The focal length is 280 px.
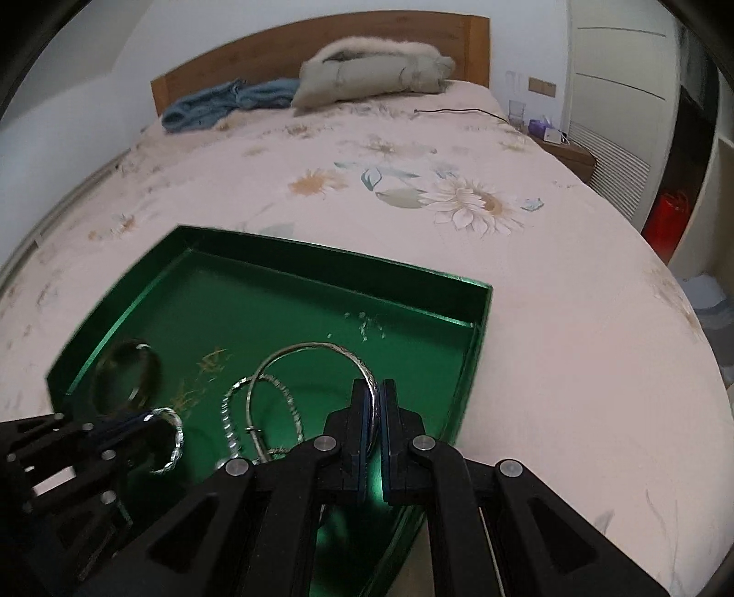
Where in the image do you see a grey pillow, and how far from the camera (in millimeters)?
[376, 69], 648 millimeters

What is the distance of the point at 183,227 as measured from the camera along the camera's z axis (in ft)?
0.767

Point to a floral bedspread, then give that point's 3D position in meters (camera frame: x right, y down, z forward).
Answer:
[413, 193], at (0.044, -0.132, 0.292)

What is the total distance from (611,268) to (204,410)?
0.344 m

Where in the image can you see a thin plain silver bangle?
(293, 348)

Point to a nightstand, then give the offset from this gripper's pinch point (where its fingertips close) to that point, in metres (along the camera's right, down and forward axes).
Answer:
(564,152), offset (0.809, -0.717, 0.720)

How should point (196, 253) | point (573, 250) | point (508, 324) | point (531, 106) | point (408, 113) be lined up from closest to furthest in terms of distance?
point (508, 324), point (573, 250), point (196, 253), point (408, 113), point (531, 106)

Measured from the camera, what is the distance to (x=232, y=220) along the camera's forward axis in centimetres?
28.0

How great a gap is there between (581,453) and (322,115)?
93.6 cm

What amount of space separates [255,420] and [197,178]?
529 millimetres

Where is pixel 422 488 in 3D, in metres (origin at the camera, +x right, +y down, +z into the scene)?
(0.013, 0.047, 0.065)

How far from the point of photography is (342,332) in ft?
0.556

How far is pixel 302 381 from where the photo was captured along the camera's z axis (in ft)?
0.488

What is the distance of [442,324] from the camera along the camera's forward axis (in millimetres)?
167

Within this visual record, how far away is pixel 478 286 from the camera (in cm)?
14.5

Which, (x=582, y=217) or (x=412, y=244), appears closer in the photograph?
(x=412, y=244)

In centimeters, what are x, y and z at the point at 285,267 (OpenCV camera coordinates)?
(-6.7, -3.5, 20.5)

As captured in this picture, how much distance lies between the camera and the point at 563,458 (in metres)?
0.103

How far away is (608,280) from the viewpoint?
0.607ft

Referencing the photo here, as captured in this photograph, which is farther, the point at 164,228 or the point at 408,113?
the point at 408,113

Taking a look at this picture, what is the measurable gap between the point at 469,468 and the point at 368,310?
0.122 meters
